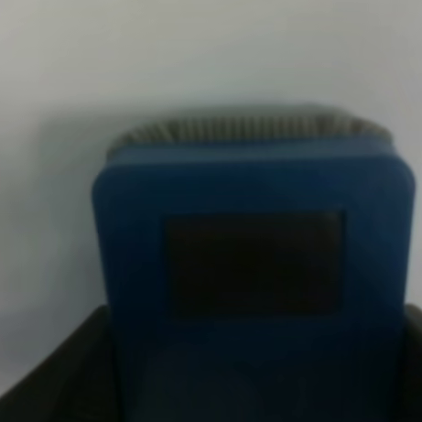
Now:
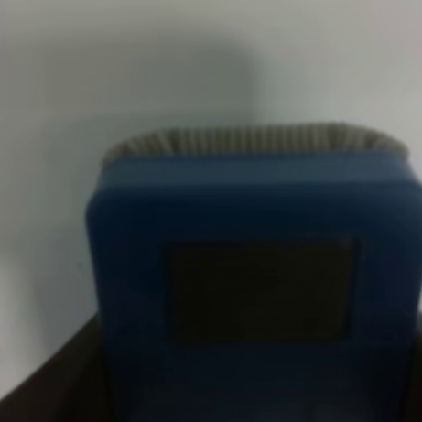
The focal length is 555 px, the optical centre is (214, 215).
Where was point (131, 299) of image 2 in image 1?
moved
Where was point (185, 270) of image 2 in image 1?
moved
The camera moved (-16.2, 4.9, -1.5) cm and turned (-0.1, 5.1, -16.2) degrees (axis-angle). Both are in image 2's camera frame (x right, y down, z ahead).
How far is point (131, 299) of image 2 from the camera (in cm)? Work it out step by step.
Same point in image 1: it moved, so can't triangulate
Estimated depth ≈ 9.7 cm
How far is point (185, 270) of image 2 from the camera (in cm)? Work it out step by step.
Same point in image 1: it moved, so can't triangulate
Estimated depth ≈ 9.4 cm
